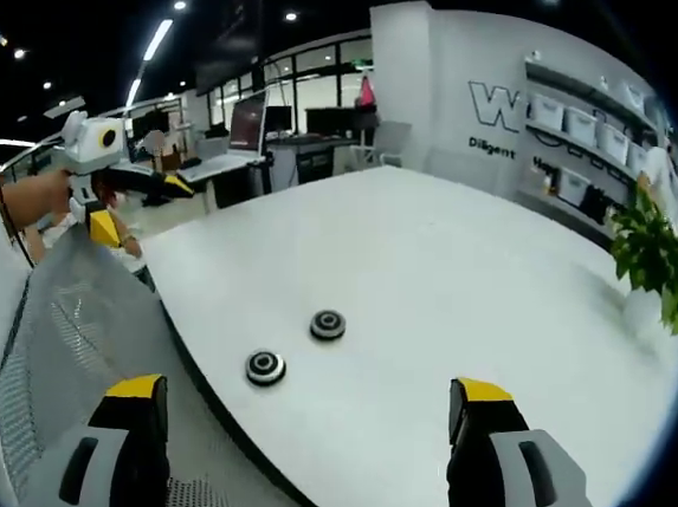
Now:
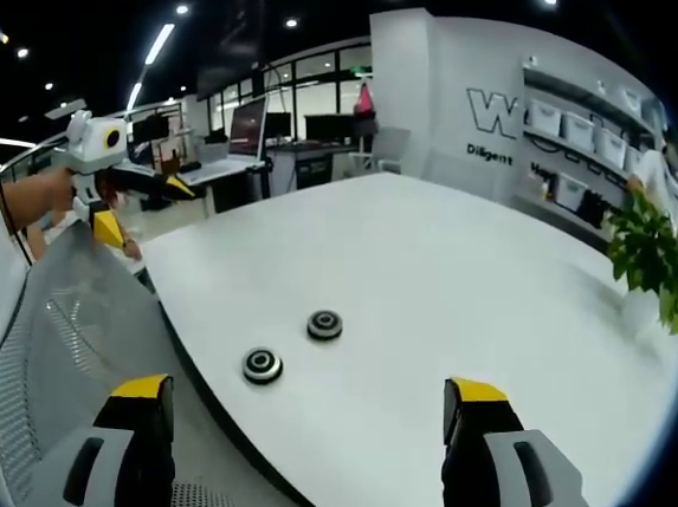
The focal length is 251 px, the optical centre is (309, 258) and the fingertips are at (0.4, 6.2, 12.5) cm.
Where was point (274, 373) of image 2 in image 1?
[277, 375]
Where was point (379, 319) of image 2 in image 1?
[384, 316]
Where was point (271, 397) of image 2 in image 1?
[274, 399]
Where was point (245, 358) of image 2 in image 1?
[248, 360]
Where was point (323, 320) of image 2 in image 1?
[326, 321]
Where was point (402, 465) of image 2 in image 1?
[409, 464]
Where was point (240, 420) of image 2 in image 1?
[243, 421]
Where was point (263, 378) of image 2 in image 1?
[266, 380]
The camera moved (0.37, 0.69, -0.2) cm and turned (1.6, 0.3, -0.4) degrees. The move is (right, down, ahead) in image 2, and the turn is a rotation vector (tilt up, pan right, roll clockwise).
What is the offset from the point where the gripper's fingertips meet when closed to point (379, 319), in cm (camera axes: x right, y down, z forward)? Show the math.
Match in image 1: (384, 316)
Lens distortion: small
With the camera's turn undone = (384, 316) rotated by (-1.6, -0.3, 0.4) degrees = (383, 324)
Parallax in y = 324 - 319 = 5 px, too small to triangulate
Estimated depth ≈ 32.4 cm
Right of the camera ≈ 9.5 cm
Down from the camera ≈ 8.3 cm
From the fingertips = (right, down, depth) - fingertips = (9.5, 8.3, 32.4) - (0.4, 6.2, 12.5) = (9.1, 2.1, 19.9) cm
If I closed now, would that point be between the fingertips? no
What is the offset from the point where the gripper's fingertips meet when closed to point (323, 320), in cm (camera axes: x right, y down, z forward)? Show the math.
Match in image 1: (326, 321)
Lens distortion: small
With the camera's turn undone = (326, 321) rotated by (-1.6, -0.3, 0.4) degrees = (324, 329)
Parallax in y = 329 - 320 = 9 px, too small to triangulate
Estimated depth ≈ 30.2 cm
Right of the camera ≈ 1.8 cm
Down from the camera ≈ 7.7 cm
From the fingertips = (right, down, depth) - fingertips = (1.8, 7.7, 30.2) - (0.4, 6.2, 12.5) = (1.4, 1.5, 17.7) cm
If I closed now, would that point be between the fingertips? no
